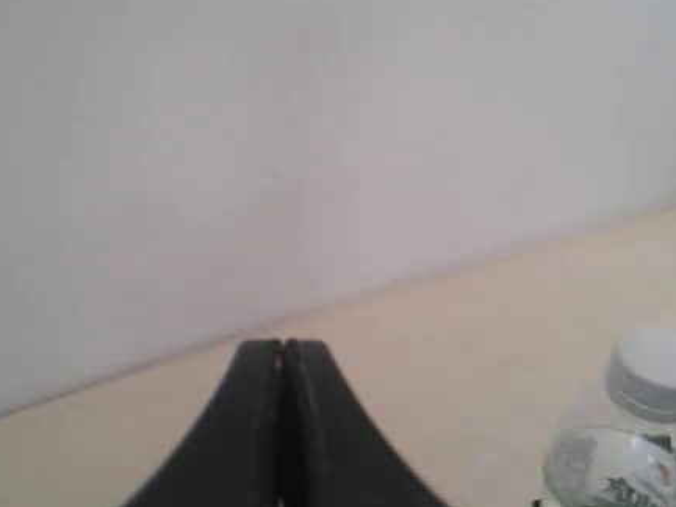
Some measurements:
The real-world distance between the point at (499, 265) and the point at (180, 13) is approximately 47.2 cm.
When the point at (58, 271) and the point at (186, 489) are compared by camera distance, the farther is the point at (58, 271).
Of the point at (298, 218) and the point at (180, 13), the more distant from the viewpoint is the point at (298, 218).
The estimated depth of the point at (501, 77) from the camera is 68.3 cm.
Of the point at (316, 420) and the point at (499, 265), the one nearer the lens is the point at (316, 420).
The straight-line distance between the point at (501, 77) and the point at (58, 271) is 40.7 cm.
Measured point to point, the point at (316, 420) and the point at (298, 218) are 56.9 cm apart.
